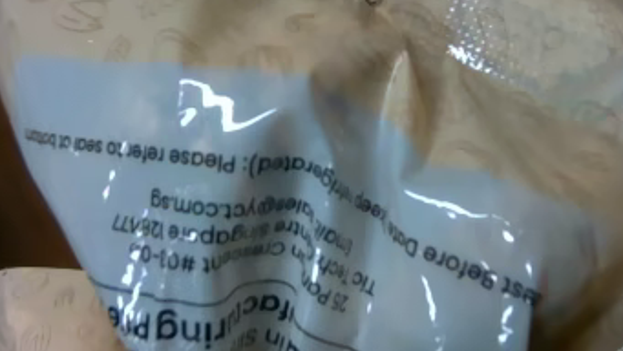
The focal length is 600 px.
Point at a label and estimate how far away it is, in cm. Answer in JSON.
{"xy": [309, 264], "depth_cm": 6.7}
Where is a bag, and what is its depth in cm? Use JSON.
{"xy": [406, 165], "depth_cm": 6.9}
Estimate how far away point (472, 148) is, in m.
0.072
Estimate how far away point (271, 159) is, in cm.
6.6
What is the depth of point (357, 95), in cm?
7.2
